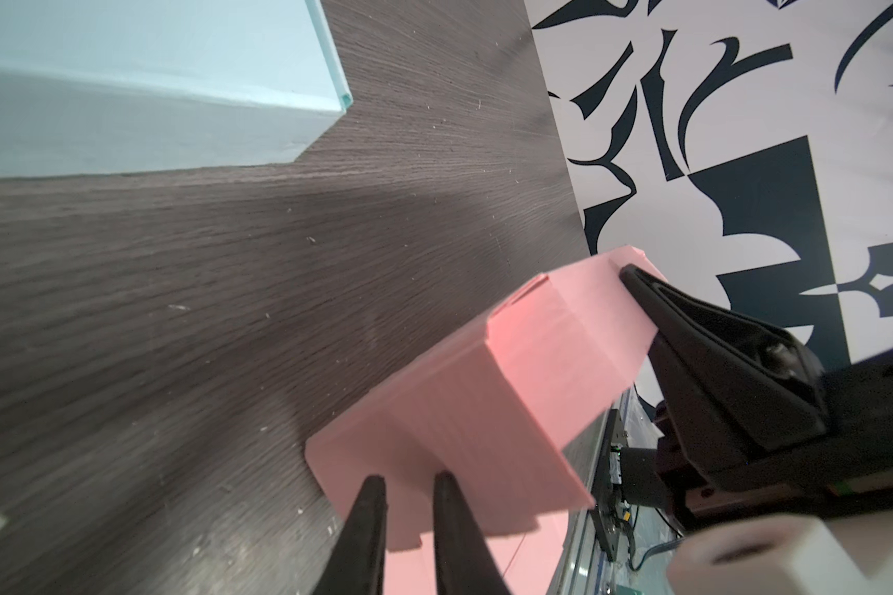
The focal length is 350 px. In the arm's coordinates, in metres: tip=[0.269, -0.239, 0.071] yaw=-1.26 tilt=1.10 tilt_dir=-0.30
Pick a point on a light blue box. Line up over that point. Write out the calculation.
Light blue box: pixel (40, 87)
Spot straight below the gripper: (404, 498)
Offset right in the image: about -0.088 m
Offset up in the image: about 0.077 m
Image right, in the arm's axes = (cos(yaw), sin(yaw)) = (cos(-1.26), sin(-1.26)) = (0.306, -0.952)
Image up, in the arm's axes = (-sin(yaw), cos(yaw)) = (0.952, 0.306)
Move = offset right * image right + offset up * image up = -0.088 * (0.306, -0.952) + 0.077 * (0.952, 0.306) = (0.046, 0.107) m
New position = tip + move = (0.269, -0.239) + (0.046, 0.107) = (0.315, -0.132) m
Length of the move = sqrt(0.046^2 + 0.107^2) = 0.116 m
Already lined up (within 0.02 m)? 0.116 >= 0.02, so no
